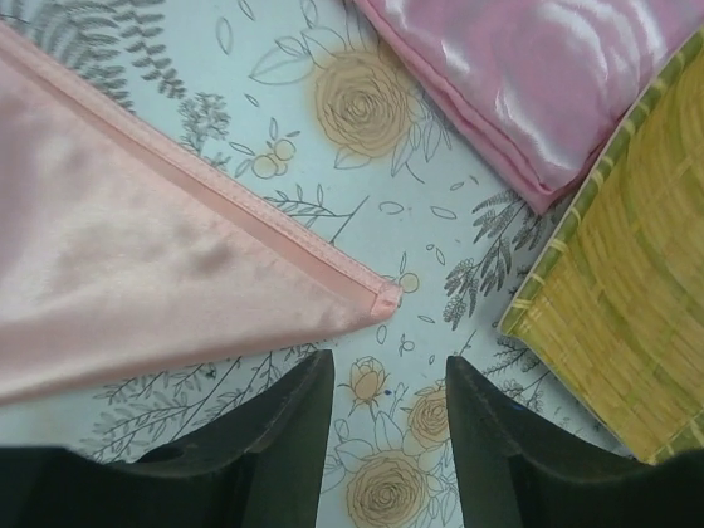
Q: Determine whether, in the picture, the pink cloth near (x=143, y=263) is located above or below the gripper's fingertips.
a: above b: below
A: a
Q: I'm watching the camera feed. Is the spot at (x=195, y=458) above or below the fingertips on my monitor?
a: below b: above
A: a
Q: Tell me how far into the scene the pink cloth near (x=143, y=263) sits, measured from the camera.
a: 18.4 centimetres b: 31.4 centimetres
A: a
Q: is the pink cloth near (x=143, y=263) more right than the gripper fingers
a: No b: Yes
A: a
